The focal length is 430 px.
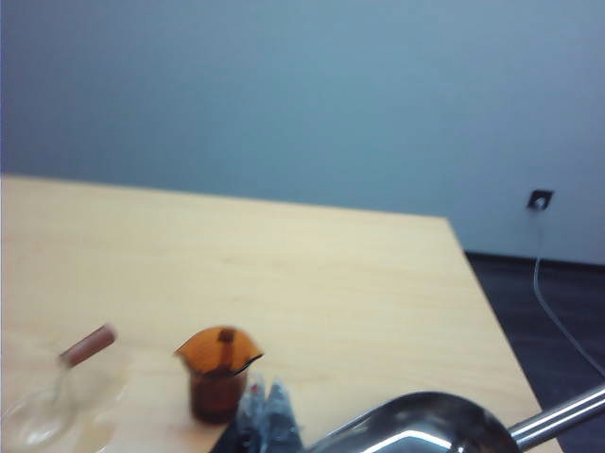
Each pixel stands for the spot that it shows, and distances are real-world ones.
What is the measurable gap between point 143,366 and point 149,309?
0.085 meters

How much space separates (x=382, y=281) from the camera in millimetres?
575

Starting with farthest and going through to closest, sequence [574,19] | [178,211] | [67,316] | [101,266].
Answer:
[574,19] → [178,211] → [101,266] → [67,316]

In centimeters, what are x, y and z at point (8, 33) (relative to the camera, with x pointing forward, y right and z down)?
(167.8, -117.8, -75.4)

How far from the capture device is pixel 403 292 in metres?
0.558

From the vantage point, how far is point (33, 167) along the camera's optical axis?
1.962 meters

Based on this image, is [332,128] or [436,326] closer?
[436,326]

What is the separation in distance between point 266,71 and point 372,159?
1.913 ft

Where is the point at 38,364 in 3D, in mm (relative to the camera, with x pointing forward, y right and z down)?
(406, -254, 132)

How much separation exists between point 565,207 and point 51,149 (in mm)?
2327

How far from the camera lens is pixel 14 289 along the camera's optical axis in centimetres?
49.7

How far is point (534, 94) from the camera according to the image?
175.0 cm

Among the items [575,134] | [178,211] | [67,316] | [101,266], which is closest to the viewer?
[67,316]

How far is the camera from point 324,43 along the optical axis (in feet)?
5.447

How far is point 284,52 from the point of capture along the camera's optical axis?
5.501 feet

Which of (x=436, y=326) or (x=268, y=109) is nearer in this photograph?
(x=436, y=326)

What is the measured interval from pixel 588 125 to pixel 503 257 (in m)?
0.687

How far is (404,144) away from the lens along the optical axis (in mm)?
1859

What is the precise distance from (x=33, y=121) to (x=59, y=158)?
0.585 ft

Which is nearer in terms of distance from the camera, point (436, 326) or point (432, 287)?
point (436, 326)

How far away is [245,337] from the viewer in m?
0.377

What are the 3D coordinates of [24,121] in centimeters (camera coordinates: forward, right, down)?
(185.7, -122.2, -44.8)

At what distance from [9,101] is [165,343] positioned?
1883 millimetres
